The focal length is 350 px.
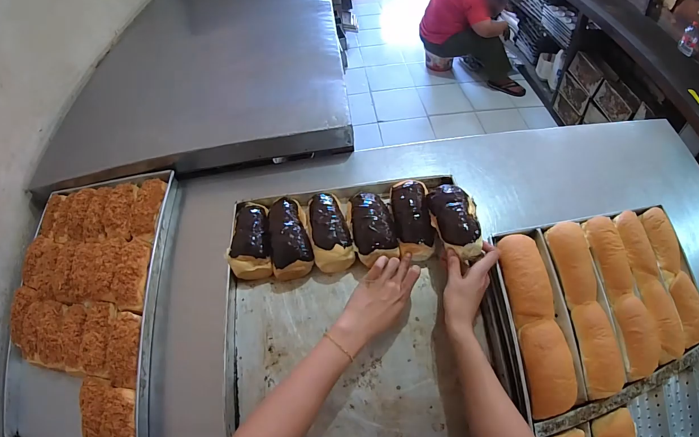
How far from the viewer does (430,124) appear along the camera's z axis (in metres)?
1.768

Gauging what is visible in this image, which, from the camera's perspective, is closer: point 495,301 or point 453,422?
point 453,422

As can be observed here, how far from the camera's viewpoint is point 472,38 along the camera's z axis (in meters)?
1.717

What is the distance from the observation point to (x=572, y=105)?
1.513 m

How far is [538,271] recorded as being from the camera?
0.429 meters

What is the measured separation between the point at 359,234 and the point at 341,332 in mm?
177

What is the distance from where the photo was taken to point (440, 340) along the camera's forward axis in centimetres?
48.4

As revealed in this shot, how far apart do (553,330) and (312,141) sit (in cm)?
52.5

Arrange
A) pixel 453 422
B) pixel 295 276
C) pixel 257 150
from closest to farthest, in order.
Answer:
pixel 453 422, pixel 295 276, pixel 257 150

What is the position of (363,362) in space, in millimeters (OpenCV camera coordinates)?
(19, 213, 483)

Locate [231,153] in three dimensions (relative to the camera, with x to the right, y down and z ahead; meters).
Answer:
(-0.244, -0.130, 0.683)

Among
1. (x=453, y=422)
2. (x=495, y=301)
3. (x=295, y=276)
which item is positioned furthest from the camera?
(x=295, y=276)

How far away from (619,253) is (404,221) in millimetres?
360

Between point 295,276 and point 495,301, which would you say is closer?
point 495,301

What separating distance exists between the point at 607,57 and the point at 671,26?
1.718 feet

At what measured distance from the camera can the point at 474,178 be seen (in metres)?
0.642

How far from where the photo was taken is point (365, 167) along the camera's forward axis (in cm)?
67.6

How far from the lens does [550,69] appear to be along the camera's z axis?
1704 millimetres

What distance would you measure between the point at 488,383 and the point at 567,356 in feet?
0.376

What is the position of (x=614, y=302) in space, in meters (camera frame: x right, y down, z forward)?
(0.397, 0.137, 0.402)

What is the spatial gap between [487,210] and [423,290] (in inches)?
7.74

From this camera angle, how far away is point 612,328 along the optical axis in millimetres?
364
